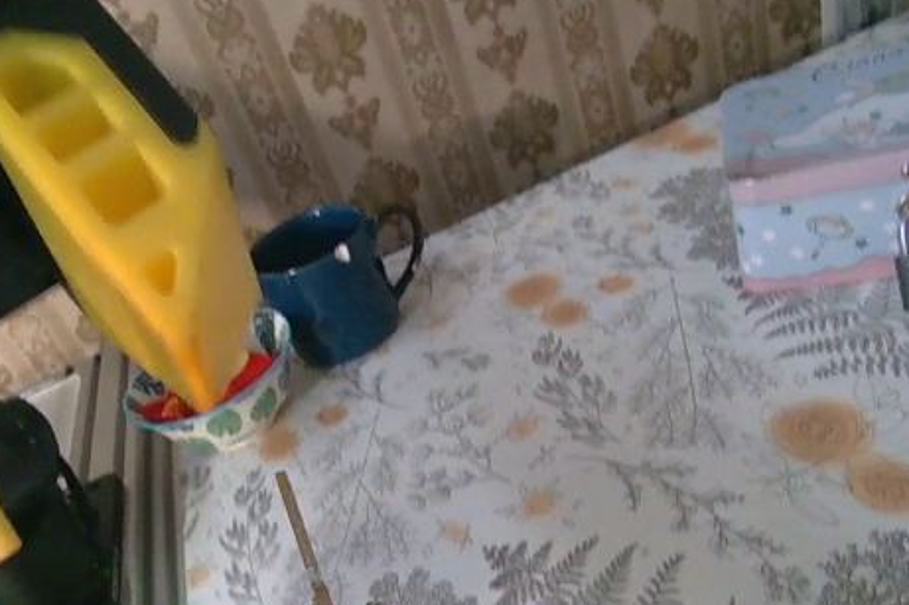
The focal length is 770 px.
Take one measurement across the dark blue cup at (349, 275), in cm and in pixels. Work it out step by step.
Physical size ≈ 10.7 cm
Endpoints: (316, 208), (382, 340)
Size in pixels = √((382 − 316)² + (340 − 208)²) = 148 px
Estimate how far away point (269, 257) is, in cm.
55.6
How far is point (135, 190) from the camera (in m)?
0.11
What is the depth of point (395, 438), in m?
0.47
